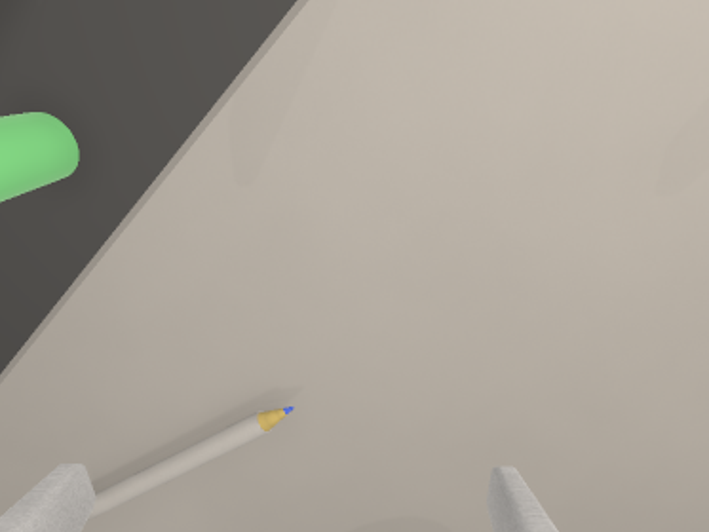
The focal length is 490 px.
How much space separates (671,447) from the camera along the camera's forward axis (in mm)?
150

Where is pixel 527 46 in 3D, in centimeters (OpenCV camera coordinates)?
(3.7, -4.5, 11.3)

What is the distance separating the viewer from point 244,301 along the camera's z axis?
0.136 m

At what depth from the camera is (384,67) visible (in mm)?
116

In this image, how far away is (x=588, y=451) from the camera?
152 millimetres

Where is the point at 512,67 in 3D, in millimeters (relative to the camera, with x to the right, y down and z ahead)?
(34, -42, 115)

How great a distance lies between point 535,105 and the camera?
11.7 cm

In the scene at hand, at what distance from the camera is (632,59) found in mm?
114

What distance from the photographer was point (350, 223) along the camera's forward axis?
128 mm

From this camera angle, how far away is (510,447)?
15.2 centimetres
